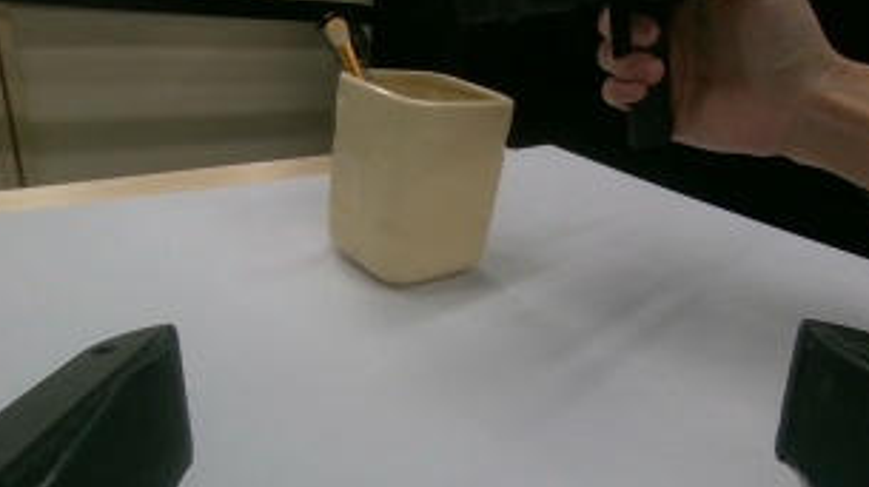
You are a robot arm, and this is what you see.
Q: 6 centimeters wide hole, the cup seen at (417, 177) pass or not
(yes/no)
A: No
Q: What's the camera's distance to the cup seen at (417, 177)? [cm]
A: Close to 33.1 centimeters.
